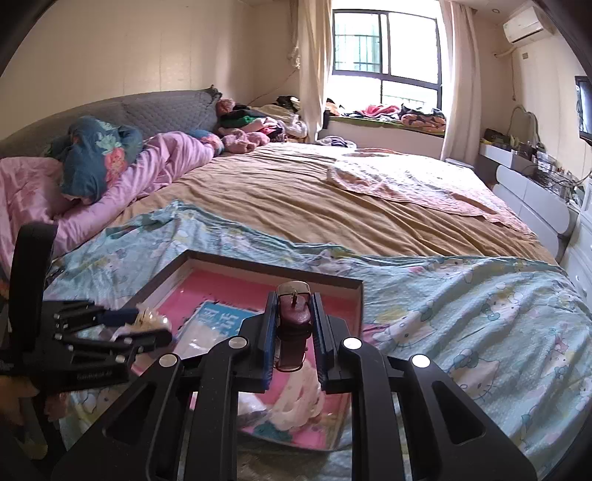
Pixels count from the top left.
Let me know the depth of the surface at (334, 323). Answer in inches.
3.5 inches.
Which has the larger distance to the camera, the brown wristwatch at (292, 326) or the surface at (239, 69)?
The surface at (239, 69).
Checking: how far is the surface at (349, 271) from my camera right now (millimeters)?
364 millimeters.
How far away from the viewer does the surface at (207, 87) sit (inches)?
72.1 inches.
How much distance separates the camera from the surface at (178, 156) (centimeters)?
91.0 centimeters.
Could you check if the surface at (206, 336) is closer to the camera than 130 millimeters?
No.
